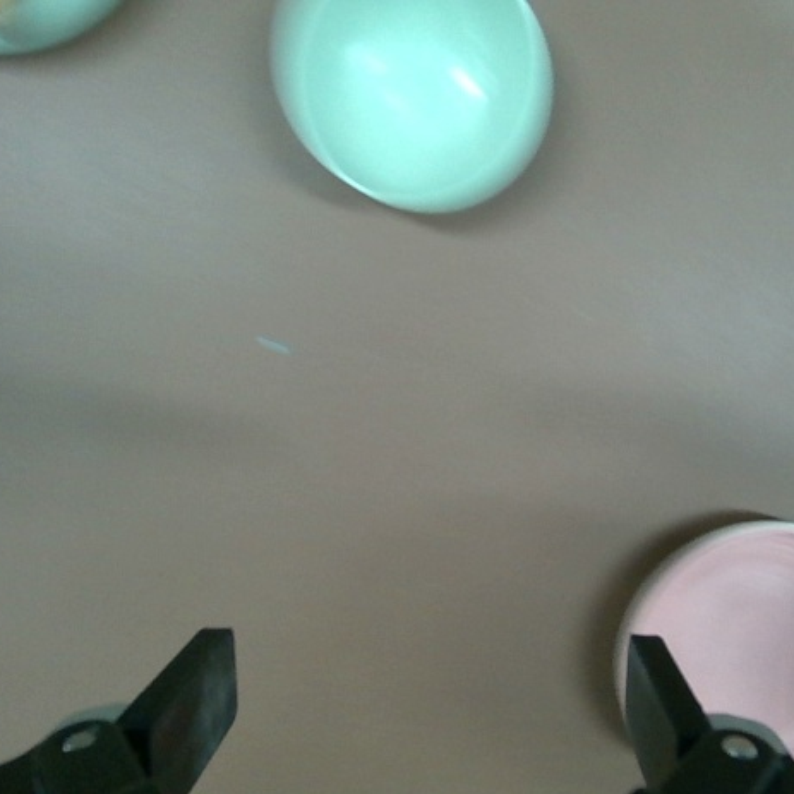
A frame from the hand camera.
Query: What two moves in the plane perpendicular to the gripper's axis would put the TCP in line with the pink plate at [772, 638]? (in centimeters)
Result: right: 22, down: 12
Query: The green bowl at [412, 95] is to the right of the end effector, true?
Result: no
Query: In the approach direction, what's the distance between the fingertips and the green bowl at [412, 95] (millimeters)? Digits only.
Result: 243
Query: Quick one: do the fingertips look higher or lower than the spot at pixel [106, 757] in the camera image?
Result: higher
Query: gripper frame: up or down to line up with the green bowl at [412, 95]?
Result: up
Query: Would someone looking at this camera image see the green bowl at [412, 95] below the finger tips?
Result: no
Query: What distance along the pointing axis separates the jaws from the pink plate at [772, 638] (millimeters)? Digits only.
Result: 289
